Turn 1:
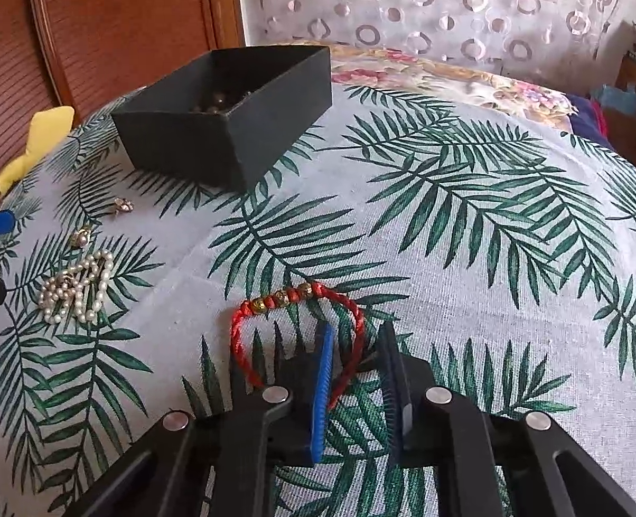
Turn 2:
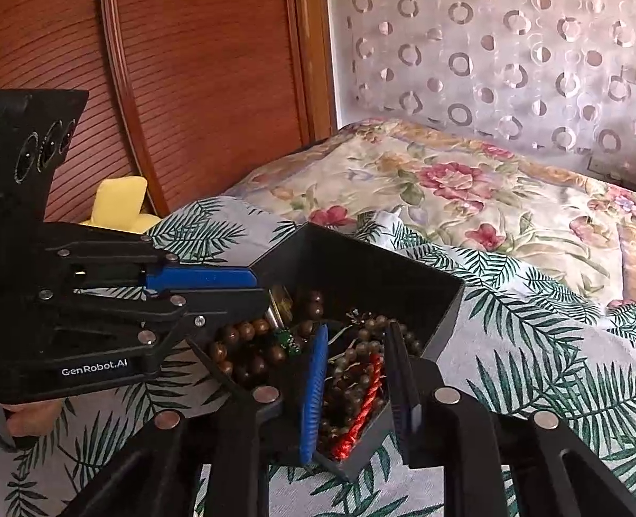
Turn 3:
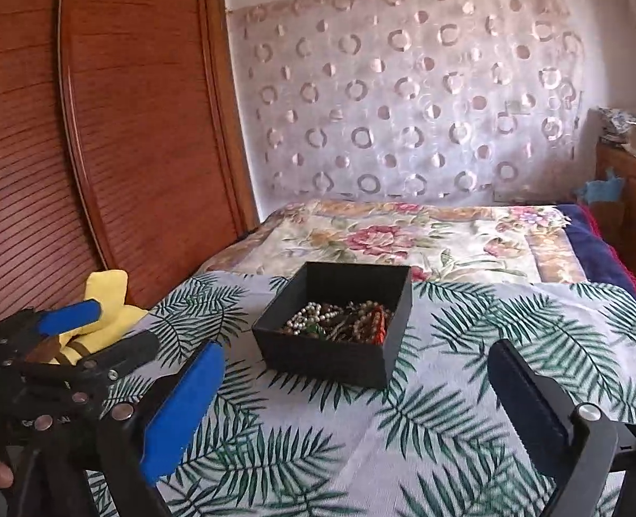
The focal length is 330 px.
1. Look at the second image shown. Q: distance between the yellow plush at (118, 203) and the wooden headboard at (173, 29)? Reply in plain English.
The direct distance between the yellow plush at (118, 203) and the wooden headboard at (173, 29) works out to 562 millimeters.
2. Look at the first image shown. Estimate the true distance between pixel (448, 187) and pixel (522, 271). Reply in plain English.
Straight-line distance, pixel (448, 187) to pixel (522, 271): 69 millimeters.
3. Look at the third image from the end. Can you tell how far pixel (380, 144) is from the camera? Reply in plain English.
Looking through the camera, pixel (380, 144) is about 216 millimeters away.
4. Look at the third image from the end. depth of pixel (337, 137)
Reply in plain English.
The distance between the lens and pixel (337, 137) is 227 millimeters.
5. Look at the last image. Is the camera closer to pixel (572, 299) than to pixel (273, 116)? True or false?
true
